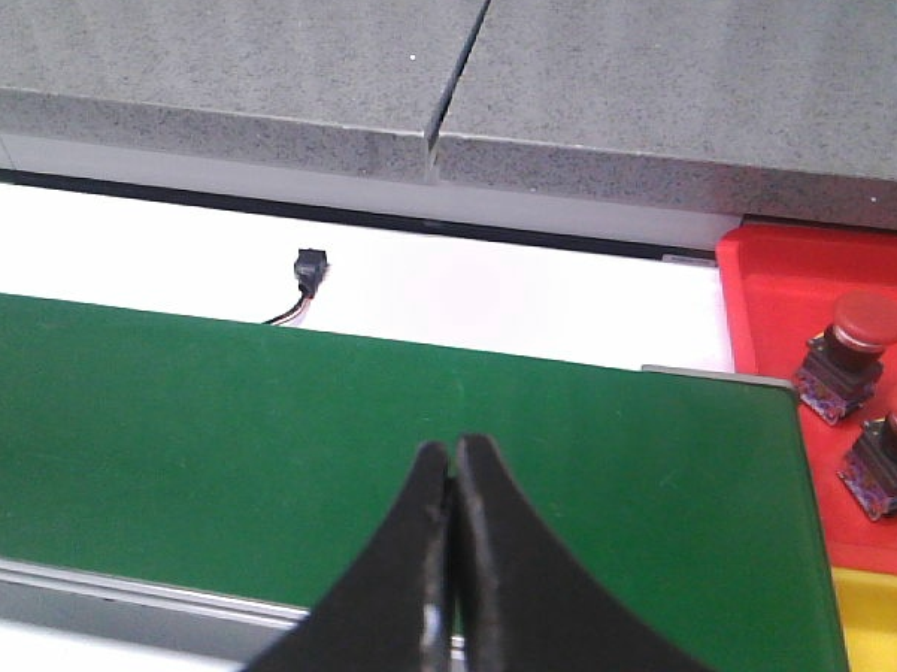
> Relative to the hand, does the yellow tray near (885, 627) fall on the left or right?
right
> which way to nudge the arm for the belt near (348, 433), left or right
left
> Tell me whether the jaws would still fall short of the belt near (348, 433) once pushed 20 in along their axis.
no
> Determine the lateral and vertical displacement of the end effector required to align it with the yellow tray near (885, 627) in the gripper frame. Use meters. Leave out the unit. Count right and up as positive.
0.20, -0.20
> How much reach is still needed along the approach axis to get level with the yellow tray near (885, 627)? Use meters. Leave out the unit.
0.18
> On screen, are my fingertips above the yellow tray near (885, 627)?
yes
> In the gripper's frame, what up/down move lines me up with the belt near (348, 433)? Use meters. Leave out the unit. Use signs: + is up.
-0.12
